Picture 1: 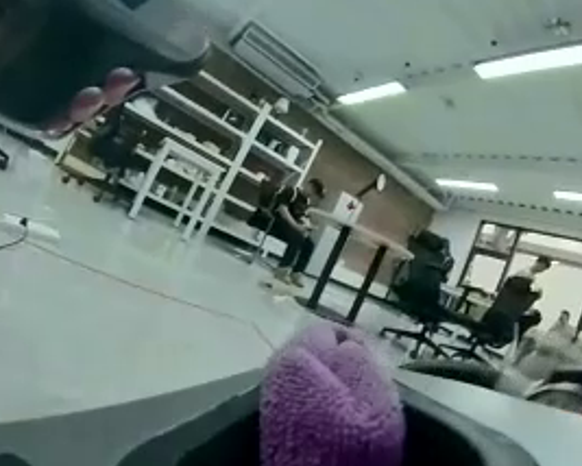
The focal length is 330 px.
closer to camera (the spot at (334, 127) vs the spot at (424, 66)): the spot at (424, 66)
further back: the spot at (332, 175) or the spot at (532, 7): the spot at (332, 175)
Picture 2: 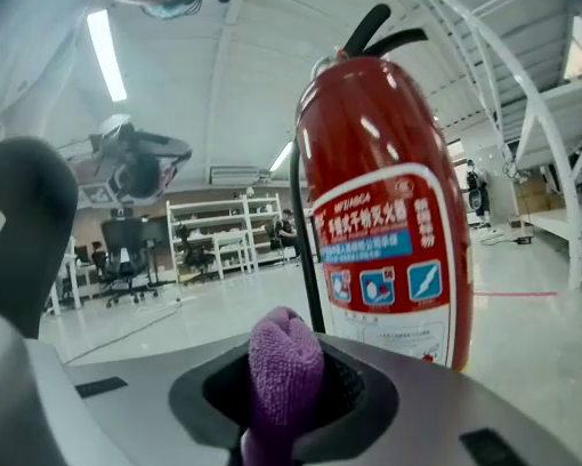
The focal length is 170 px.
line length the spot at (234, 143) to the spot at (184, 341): 4.0 metres
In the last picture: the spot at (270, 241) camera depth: 3.9 metres
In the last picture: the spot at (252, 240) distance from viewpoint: 4.5 metres
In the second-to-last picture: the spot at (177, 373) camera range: 0.8 metres
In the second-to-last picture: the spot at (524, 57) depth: 1.9 metres
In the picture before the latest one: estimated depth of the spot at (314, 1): 3.0 metres
